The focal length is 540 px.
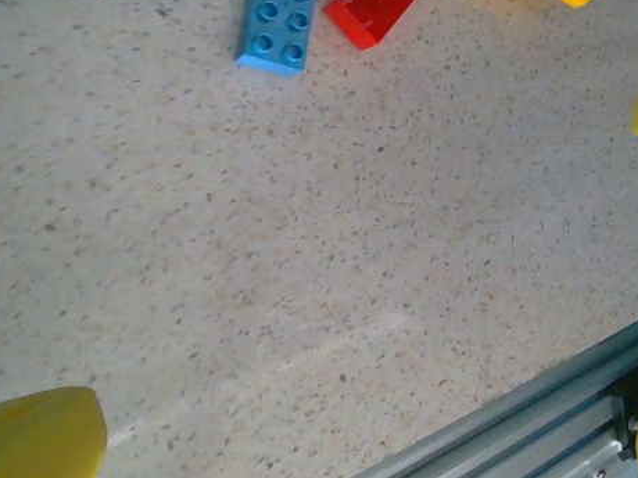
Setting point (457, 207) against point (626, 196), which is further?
point (626, 196)

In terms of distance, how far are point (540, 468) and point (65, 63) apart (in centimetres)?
40.8

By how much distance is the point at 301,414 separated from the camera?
1.034ft

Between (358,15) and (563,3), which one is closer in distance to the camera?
(358,15)

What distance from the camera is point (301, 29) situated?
0.877 feet

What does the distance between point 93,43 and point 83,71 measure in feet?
0.045

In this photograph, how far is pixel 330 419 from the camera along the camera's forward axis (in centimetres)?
32.3

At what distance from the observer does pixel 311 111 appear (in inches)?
11.75

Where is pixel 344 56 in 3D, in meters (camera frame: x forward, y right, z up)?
(0.303, 0.015, 0.104)

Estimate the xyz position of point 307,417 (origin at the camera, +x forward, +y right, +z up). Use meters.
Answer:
(0.316, -0.006, -0.103)

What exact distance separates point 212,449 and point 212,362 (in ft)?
0.158

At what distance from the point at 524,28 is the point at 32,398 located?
363 millimetres

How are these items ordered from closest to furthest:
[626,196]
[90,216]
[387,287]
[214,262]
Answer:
[90,216] → [214,262] → [387,287] → [626,196]

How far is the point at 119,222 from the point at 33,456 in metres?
0.198

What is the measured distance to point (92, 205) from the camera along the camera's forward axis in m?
0.261

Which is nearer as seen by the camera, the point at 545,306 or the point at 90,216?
the point at 90,216

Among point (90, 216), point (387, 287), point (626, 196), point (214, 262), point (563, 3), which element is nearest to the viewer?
point (90, 216)

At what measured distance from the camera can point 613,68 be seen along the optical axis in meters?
0.389

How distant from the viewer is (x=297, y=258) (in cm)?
30.4

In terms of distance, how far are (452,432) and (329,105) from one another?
231mm

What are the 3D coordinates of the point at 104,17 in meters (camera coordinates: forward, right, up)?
(0.254, -0.099, 0.103)

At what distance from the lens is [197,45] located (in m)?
0.271

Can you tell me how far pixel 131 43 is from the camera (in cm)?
26.0
